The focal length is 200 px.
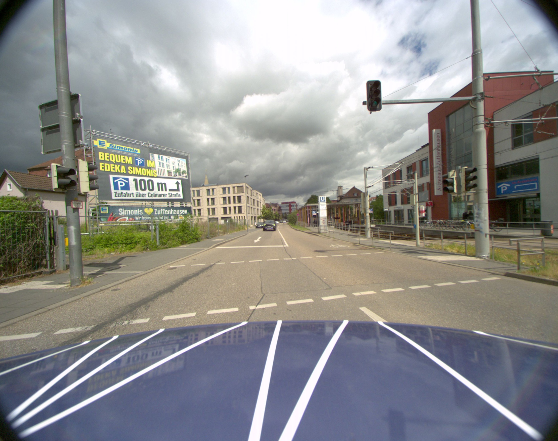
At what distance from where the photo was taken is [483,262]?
7.01 metres

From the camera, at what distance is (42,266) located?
6.11m

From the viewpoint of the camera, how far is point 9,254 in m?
5.41

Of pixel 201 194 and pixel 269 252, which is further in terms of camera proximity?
pixel 201 194

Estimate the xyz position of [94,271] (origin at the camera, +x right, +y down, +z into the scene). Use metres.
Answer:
(-6.68, 1.75, 7.05)

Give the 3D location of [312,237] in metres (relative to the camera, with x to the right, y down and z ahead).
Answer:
(3.06, 1.40, 18.68)

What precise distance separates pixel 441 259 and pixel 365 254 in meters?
2.83

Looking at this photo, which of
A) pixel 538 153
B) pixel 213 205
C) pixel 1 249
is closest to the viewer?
pixel 1 249

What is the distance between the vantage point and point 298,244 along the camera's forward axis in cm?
1351

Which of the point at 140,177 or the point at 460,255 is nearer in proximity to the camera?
the point at 460,255

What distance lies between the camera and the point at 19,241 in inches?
218

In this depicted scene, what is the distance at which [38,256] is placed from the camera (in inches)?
238

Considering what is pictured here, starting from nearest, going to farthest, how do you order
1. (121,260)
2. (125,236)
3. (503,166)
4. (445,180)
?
(445,180) < (121,260) < (125,236) < (503,166)

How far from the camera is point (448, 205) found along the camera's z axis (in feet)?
84.9

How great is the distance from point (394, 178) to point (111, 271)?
45668 mm

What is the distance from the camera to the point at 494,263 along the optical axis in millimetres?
6759

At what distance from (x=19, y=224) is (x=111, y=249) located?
19.4ft

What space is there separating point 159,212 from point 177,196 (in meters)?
1.87

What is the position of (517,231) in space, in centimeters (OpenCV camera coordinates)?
(2040, 74, 1682)

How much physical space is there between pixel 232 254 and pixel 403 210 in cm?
3832

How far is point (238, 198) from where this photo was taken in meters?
65.4

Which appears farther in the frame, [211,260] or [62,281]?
[211,260]

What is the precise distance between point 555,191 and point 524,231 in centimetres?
436
